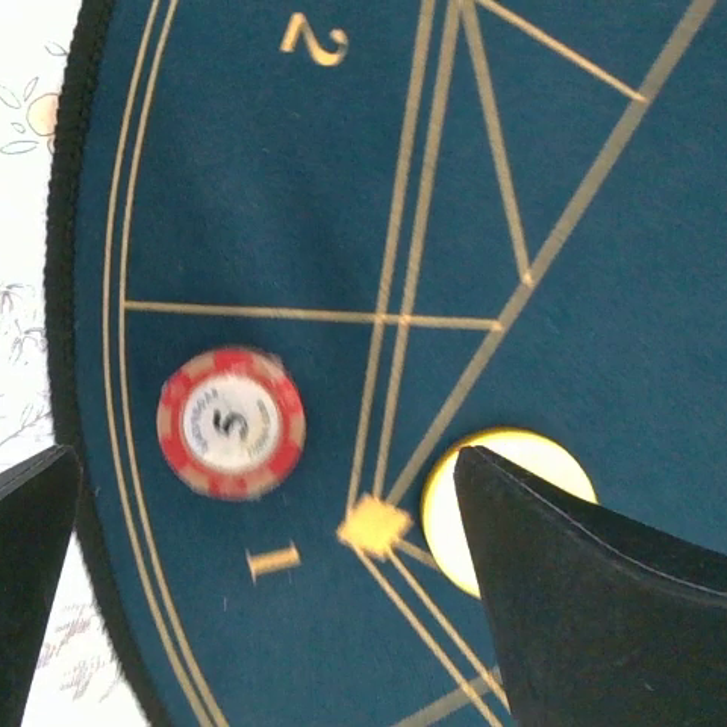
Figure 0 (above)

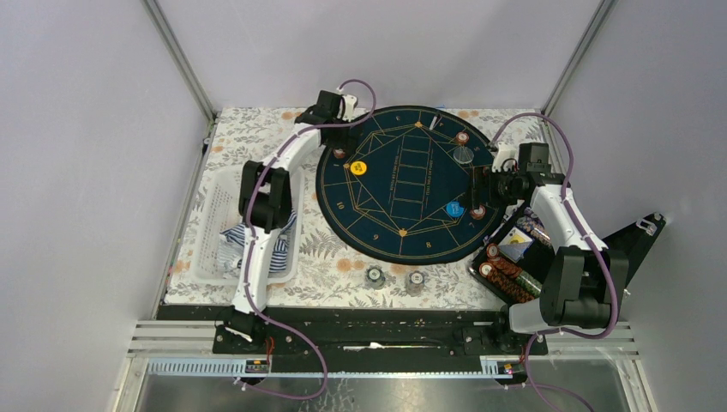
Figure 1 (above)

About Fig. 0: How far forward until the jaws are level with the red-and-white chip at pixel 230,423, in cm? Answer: around 2.2cm
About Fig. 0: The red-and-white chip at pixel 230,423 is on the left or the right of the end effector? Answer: left
